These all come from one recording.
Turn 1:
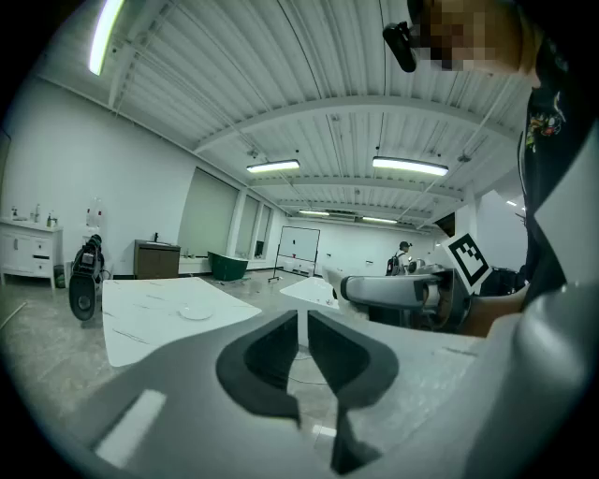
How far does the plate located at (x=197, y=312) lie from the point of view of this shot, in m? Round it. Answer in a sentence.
I'd estimate 0.5 metres.
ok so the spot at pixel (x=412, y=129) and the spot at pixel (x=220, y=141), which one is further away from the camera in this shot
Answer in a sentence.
I'd go with the spot at pixel (x=220, y=141).
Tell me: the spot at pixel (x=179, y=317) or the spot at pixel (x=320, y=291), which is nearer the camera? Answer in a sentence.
The spot at pixel (x=179, y=317) sits closer.
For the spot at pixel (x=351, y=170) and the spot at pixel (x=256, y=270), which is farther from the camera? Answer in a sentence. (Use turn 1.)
The spot at pixel (x=256, y=270) sits farther back.
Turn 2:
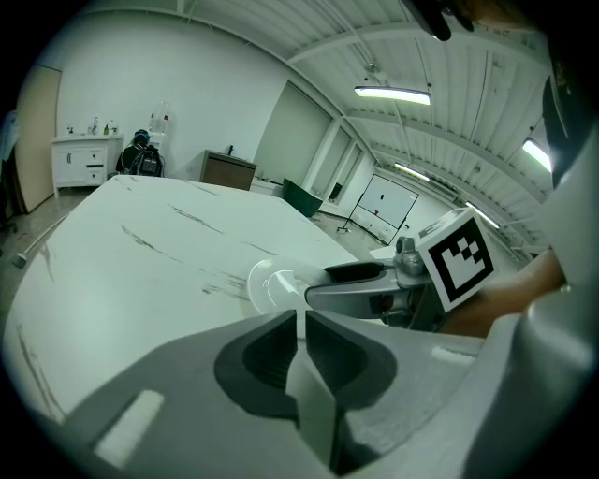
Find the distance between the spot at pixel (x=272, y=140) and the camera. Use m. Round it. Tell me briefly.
About 2.6 metres from the camera.
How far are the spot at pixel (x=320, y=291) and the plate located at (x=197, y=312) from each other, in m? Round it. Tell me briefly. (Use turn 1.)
Straight line: 2.2 metres.
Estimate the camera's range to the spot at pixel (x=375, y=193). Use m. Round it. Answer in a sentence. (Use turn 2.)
It's about 3.1 metres away.
